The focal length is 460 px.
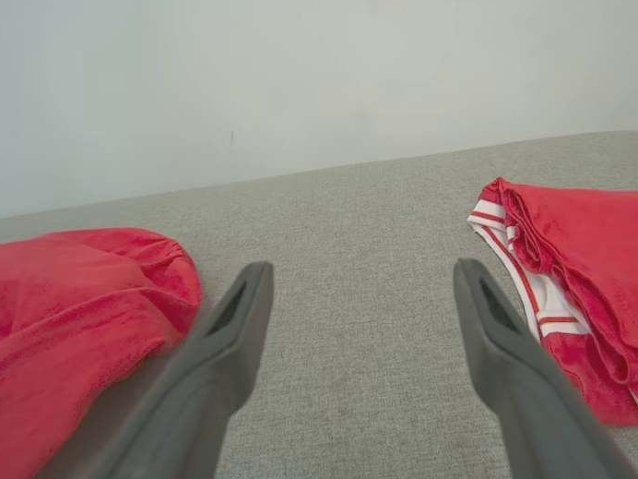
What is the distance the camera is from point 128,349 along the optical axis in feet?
0.715

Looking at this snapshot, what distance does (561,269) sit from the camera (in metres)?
0.222

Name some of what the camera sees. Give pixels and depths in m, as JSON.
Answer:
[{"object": "crumpled garment", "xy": [27, 338], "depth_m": 0.209}]

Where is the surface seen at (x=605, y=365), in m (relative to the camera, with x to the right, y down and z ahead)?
(0.130, 0.057, 0.187)

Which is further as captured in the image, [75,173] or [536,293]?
[75,173]

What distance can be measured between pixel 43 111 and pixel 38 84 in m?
0.034

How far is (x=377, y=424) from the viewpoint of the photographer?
20.4 centimetres

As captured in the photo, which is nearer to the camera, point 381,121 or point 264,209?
point 264,209

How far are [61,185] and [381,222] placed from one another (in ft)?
1.785

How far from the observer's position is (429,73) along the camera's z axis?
589 millimetres

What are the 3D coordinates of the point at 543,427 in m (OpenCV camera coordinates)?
(0.034, 0.029, 0.063)

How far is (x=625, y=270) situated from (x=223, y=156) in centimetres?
54.9

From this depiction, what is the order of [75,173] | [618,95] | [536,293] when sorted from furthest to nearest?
[75,173] → [618,95] → [536,293]

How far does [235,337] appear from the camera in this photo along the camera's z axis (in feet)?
0.286

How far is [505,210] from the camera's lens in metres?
0.276

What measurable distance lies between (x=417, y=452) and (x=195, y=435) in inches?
5.84

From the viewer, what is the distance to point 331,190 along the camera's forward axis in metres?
0.414

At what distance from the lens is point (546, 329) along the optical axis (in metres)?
0.211
